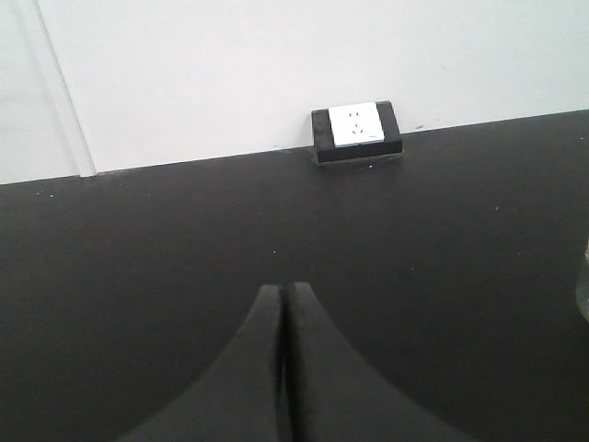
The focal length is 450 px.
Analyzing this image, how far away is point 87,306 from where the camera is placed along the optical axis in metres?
0.51

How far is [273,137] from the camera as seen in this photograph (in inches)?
33.79

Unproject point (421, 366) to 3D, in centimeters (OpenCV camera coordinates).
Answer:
(11.5, 13.9, 38.3)

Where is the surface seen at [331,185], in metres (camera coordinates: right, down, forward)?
(0.074, -0.025, 0.704)

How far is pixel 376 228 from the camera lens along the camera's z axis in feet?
1.90

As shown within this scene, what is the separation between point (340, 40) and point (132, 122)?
0.40 metres

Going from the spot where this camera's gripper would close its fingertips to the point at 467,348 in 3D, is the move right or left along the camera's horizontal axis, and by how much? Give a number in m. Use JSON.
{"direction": "right", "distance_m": 0.157}

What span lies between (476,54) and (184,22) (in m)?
0.51

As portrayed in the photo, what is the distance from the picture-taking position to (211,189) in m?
0.74

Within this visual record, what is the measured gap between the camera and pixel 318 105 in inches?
32.76

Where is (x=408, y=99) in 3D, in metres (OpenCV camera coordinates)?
(0.227, -0.186, 0.835)

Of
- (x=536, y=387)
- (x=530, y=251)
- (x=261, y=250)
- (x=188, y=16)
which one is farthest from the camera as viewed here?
(x=188, y=16)

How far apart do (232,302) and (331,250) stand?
0.450 ft

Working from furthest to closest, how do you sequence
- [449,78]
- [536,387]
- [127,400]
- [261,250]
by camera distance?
[449,78] → [261,250] → [127,400] → [536,387]

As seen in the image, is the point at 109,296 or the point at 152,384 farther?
the point at 109,296

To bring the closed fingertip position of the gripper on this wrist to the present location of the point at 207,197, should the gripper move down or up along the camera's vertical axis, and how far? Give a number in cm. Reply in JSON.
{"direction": "up", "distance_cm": 3.6}

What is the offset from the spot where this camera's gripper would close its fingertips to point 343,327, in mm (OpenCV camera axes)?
(57, 90, 313)

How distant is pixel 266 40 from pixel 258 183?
247 millimetres

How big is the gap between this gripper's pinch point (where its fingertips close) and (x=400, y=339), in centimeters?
32.4

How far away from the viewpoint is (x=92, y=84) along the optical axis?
794 millimetres

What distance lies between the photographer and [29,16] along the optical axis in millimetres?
731

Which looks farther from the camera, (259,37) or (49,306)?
(259,37)

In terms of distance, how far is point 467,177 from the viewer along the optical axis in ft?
2.21

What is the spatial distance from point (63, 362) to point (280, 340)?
16.68 inches

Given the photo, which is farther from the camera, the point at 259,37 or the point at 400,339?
the point at 259,37

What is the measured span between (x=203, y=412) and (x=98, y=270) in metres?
0.56

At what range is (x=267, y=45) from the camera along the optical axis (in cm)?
77.8
